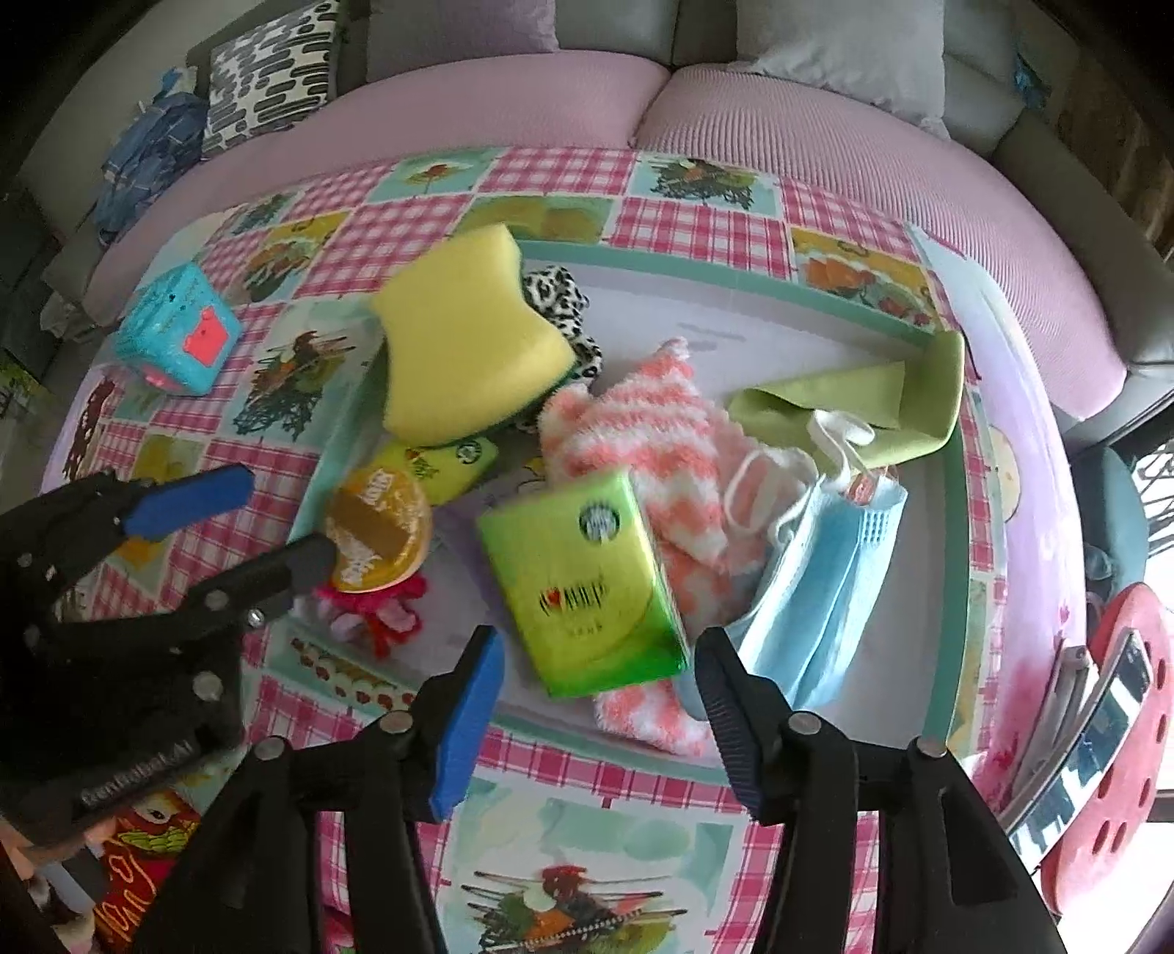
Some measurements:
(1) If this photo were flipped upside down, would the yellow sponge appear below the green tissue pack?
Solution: yes
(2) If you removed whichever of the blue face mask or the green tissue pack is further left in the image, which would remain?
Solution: the blue face mask
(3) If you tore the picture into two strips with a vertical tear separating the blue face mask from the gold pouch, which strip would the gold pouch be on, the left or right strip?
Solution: left
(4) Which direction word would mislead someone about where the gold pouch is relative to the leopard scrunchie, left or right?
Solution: right
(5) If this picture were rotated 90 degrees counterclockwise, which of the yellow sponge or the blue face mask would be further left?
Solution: the yellow sponge
